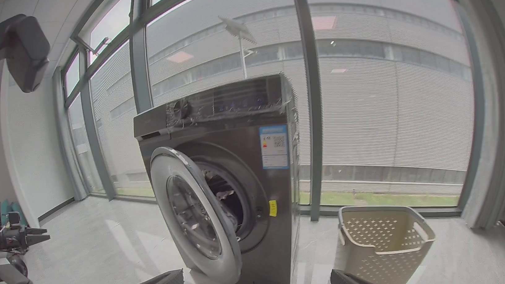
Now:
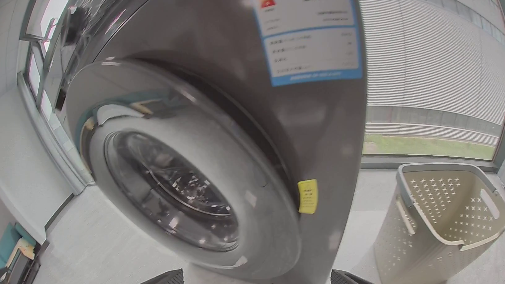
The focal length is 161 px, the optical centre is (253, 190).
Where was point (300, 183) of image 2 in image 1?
[270, 201]
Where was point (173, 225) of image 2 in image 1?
[195, 227]
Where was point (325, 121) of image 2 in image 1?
[277, 179]
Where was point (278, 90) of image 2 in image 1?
[264, 169]
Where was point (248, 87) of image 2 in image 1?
[255, 166]
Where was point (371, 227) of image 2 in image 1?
[333, 255]
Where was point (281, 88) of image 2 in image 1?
[264, 168]
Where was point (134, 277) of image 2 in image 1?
[136, 276]
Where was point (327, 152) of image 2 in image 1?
[278, 189]
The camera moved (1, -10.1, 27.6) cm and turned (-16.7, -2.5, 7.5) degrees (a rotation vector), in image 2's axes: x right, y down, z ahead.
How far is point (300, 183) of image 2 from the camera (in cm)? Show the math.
In image 1: (270, 201)
Lens distortion: small
Without the rotation = (270, 201) rotated by (16.7, 2.5, -7.5) degrees = (276, 151)
Parallax in y = 151 - 183 = -32 px
Pixels from centre = 151 - 190 = -39 px
Depth = (focal length · move down - pixels from centre · move ahead) / parallax = (161 · (-10.1) - (-39) · 27.6) / (-32) = (-1626.1 - (-1076.4)) / (-32) = -549.7 / (-32) = 17.2 cm
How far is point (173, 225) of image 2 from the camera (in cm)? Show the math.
In image 1: (195, 227)
Lens distortion: too large to triangulate
Depth ≈ 39.8 cm
